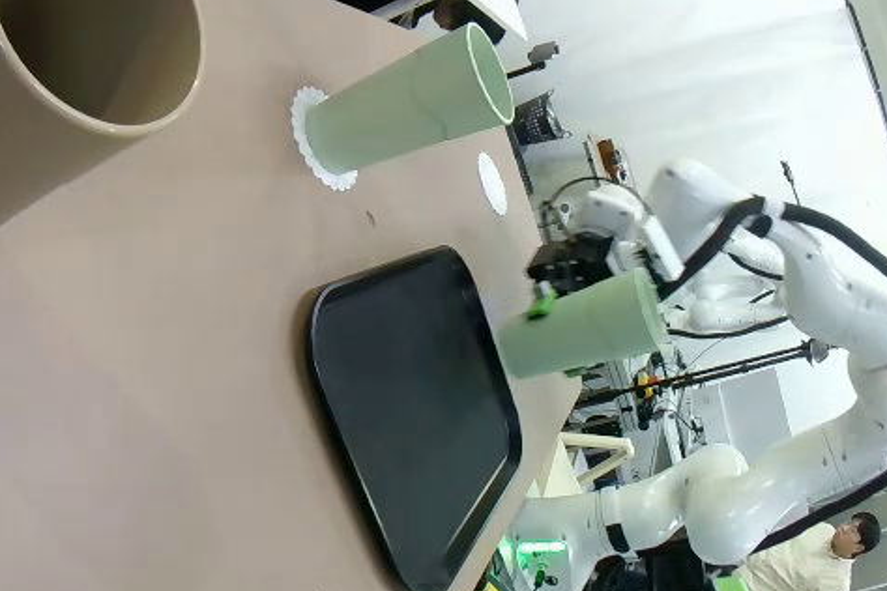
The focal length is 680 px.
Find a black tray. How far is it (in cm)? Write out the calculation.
Position in the image: (410, 382)
Edge pixels: (373, 270), (467, 552)
Size in pixels = √((467 - 373)² + (552 - 270)²) = 297 px
Real size ≈ 26.4 cm
Distance from the camera = focal length × real size / size in pixels = 680 × 26.4 / 297 = 60.4 cm
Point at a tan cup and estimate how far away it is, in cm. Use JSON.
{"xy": [70, 17], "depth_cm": 17.3}
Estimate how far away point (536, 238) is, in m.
1.12
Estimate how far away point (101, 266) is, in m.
0.30
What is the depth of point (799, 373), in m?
2.54
